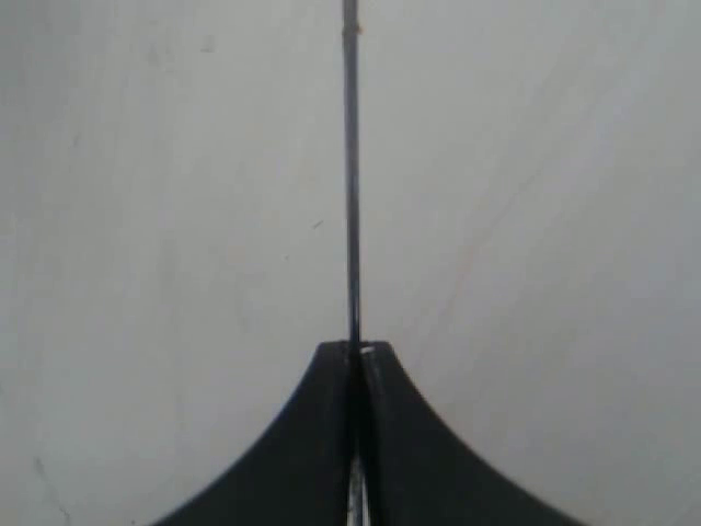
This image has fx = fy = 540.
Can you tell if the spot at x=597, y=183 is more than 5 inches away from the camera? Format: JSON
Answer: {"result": true}
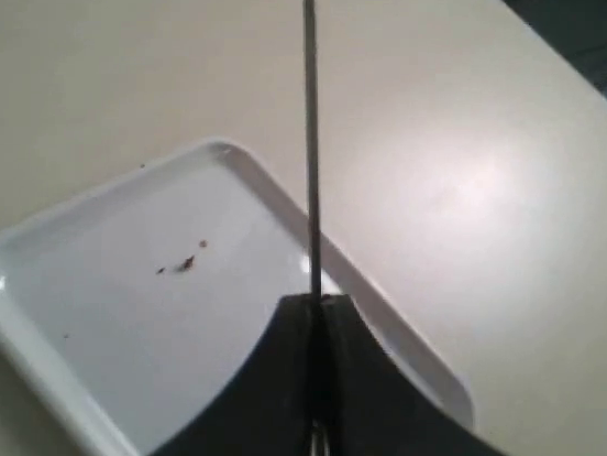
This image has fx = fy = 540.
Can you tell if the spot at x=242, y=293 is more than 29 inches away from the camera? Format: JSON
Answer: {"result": false}
